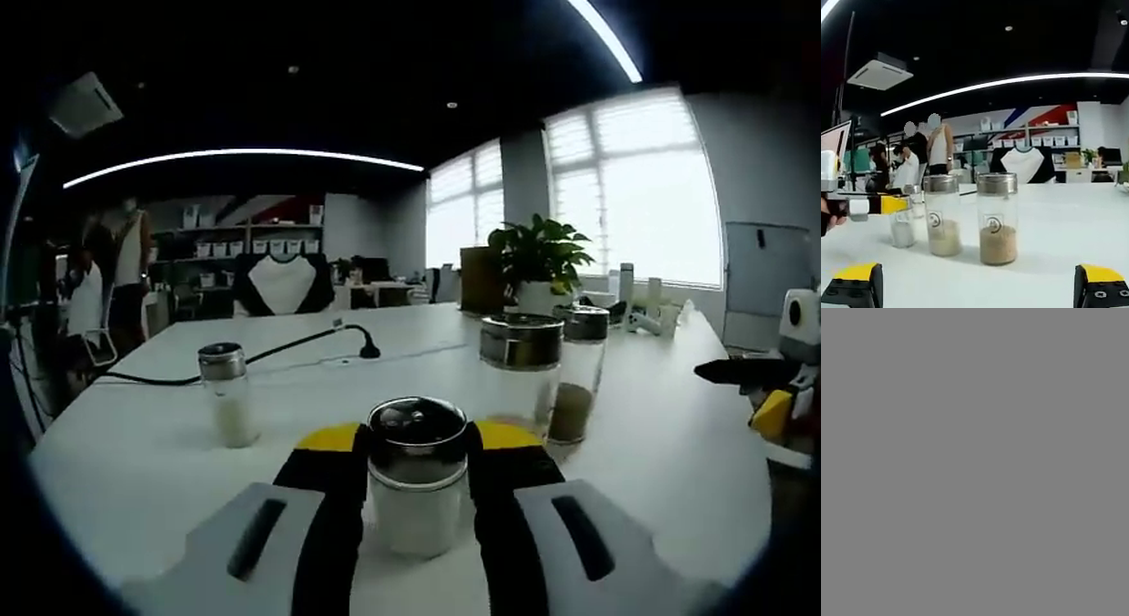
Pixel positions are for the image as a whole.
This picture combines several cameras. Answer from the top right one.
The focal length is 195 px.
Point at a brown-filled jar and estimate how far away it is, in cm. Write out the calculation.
Pixel: (998, 219)
Edge pixels: (978, 219), (1017, 219)
Span in pixels = 1017 − 978 = 39 px
Real span ≈ 5.1 cm
Depth = focal length × real span ÷ span in pixels = 195 × 5.1 ÷ 39 = 25.5 cm
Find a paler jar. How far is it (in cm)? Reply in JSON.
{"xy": [944, 214], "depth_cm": 27.2}
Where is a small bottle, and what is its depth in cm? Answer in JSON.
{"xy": [902, 221], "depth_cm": 30.8}
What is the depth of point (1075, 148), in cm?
430.6
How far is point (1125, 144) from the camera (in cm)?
369.1
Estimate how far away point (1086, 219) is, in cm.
39.9
